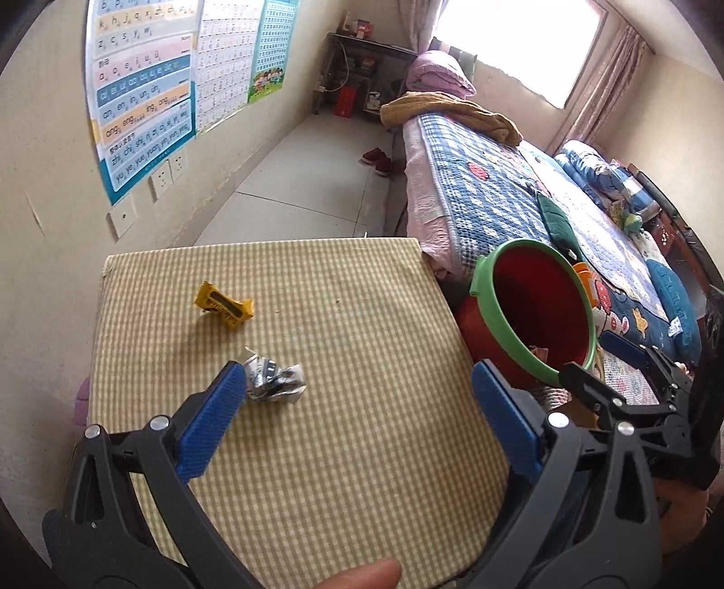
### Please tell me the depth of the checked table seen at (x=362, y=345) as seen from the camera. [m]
I'd estimate 0.359 m.

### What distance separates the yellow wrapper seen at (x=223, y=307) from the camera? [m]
The depth is 0.296 m.

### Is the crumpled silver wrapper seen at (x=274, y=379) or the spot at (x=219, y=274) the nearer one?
The crumpled silver wrapper seen at (x=274, y=379) is nearer the lens.

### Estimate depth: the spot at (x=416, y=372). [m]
It's 0.354 m away.

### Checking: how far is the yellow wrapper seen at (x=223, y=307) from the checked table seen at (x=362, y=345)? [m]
My estimate is 0.182 m.

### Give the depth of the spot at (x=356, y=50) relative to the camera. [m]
About 1.727 m.

